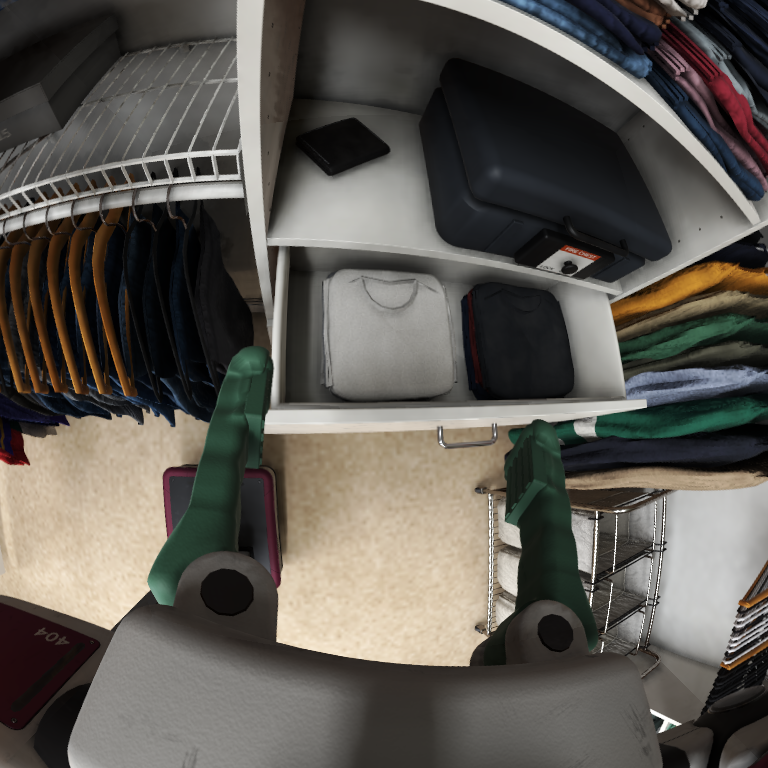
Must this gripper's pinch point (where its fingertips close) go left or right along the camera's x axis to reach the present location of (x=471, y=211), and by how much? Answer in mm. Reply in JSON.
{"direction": "right", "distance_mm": 97}

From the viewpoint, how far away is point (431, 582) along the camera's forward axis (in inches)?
52.02

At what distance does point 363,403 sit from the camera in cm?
39.5

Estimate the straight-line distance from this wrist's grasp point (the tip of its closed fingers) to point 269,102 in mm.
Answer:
294

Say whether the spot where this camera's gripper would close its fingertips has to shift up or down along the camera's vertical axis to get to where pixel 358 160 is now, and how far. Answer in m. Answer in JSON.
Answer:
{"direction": "up", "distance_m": 0.325}

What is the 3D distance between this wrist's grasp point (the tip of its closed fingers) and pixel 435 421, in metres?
0.27

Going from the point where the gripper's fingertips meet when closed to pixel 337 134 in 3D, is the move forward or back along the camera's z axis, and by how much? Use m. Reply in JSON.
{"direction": "forward", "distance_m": 0.272}

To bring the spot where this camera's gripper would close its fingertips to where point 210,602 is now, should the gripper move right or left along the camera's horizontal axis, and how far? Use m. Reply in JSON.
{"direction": "left", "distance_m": 0.034}

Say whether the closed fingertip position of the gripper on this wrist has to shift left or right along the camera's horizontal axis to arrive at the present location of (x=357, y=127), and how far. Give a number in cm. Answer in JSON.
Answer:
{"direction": "left", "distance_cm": 4.6}

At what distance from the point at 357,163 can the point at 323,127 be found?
89 millimetres

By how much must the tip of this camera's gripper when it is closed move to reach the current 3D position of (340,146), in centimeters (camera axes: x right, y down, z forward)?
(-6.7, -34.9, 26.8)

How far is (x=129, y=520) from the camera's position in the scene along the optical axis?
3.453 ft

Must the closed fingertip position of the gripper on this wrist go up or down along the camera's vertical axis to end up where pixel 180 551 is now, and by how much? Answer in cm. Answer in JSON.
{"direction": "down", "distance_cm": 2.0}

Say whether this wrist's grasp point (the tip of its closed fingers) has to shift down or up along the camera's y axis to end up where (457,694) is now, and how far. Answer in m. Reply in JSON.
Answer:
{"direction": "down", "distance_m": 0.028}

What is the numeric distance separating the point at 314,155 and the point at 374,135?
0.11 metres

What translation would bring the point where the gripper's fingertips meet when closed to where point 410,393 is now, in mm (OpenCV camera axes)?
(36, 3, 401)

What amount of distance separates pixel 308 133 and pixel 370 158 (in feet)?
0.33

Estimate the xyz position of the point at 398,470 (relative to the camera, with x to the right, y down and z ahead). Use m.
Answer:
(0.060, 0.356, 1.380)

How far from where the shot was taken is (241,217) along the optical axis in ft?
2.48

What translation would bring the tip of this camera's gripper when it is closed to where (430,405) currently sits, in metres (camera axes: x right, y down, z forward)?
(0.051, 0.014, 0.279)
